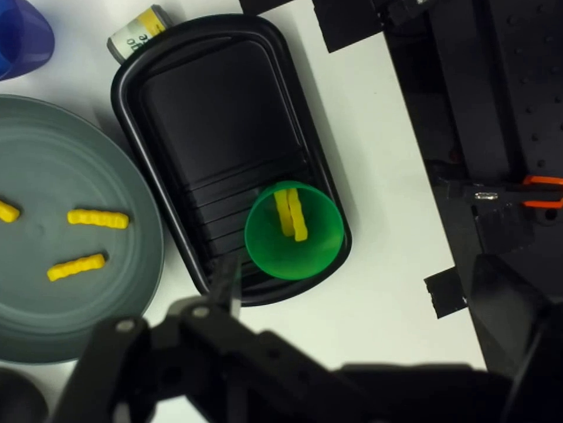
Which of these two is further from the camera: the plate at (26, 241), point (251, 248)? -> The plate at (26, 241)
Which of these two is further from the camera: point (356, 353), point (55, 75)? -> Point (356, 353)
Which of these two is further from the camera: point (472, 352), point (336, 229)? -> Point (472, 352)
